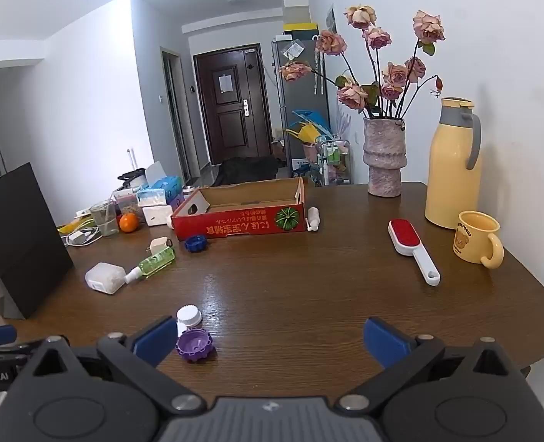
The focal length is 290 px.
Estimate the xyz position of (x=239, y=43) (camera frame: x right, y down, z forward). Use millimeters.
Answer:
(-541, -3064, 4213)

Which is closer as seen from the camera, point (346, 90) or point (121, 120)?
point (346, 90)

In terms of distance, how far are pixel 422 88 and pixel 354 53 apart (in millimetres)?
999

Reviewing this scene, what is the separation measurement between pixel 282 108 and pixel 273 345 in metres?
3.181

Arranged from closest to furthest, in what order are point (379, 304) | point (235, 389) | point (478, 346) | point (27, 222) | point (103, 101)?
point (478, 346) → point (235, 389) → point (379, 304) → point (27, 222) → point (103, 101)

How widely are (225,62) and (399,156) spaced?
460.8cm

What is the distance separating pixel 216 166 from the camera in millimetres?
4963

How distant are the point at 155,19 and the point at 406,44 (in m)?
3.383

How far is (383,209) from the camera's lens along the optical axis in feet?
2.421

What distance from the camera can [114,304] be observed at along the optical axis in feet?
1.605

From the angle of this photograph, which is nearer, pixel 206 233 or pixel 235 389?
pixel 235 389

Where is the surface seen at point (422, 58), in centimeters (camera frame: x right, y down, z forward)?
(54.1, -61.5, 81.9)

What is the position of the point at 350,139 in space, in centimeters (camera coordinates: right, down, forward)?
(65.2, -69.5, 227.0)

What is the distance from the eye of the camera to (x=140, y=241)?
0.745 metres

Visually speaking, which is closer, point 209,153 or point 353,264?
point 353,264

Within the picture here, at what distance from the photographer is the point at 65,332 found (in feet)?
1.364

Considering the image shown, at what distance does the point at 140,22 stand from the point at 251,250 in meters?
3.358

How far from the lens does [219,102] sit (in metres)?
4.689

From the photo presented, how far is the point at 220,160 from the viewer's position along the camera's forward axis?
5094mm

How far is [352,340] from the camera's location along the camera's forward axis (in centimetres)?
35.7

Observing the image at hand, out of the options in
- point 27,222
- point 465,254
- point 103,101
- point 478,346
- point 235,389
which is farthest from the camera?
point 103,101

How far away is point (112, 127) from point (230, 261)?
2.946 m

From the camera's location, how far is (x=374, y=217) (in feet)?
2.280
